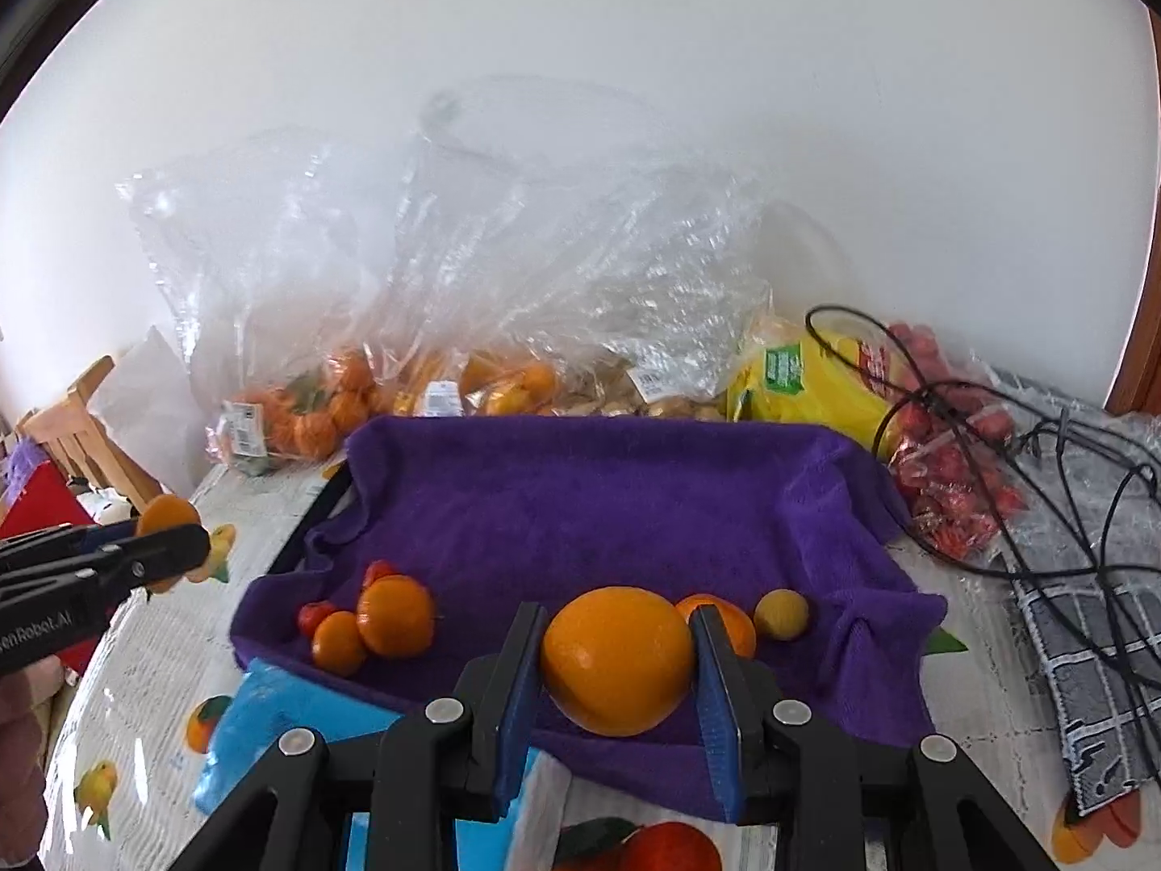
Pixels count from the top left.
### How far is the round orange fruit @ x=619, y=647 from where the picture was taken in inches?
3.9 in

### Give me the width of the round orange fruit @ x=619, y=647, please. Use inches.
1.3 in

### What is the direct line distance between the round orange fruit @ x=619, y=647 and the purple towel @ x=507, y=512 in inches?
8.9 in

